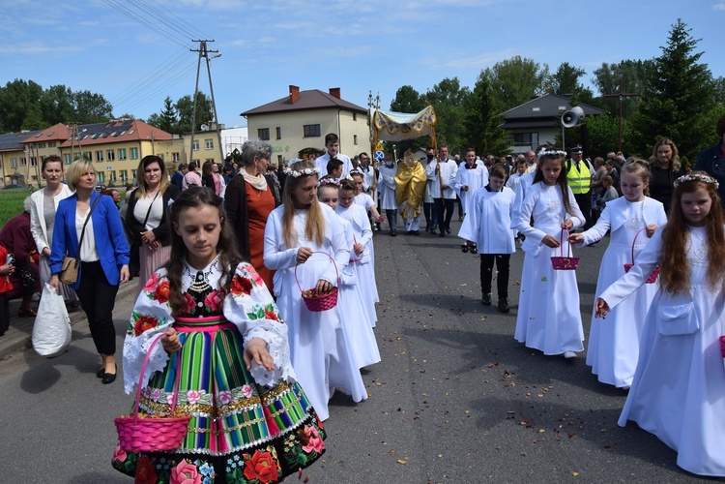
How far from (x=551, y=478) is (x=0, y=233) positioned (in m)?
7.84

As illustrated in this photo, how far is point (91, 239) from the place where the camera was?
592cm

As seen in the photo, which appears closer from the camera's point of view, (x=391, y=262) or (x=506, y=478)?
(x=506, y=478)

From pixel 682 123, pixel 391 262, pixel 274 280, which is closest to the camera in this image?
pixel 274 280

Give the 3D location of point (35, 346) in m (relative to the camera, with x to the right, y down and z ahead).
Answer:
(-3.17, 1.01, 5.82)

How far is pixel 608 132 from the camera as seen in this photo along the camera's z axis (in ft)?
165

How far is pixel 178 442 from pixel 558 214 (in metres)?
4.98

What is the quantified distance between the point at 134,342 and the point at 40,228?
5078 millimetres

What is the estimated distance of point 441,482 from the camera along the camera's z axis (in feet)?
12.7

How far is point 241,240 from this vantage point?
5965 millimetres

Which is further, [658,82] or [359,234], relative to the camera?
[658,82]

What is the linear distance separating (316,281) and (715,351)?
2891 millimetres

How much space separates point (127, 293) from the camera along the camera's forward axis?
34.1 feet

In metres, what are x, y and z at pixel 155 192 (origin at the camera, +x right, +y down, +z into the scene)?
(-2.26, -0.54, 6.56)

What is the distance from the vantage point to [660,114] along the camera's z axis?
3578 cm

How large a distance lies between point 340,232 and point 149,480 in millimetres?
2746

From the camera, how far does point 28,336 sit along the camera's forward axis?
24.8ft

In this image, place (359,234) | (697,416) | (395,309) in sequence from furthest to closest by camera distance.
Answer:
(395,309) → (359,234) → (697,416)

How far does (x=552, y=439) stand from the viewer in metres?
4.43

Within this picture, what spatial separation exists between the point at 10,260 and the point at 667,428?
7007 mm

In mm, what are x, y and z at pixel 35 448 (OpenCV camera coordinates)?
(-2479, 1564, 4551)

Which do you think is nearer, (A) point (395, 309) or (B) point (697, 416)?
(B) point (697, 416)

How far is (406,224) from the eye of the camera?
17.9 m
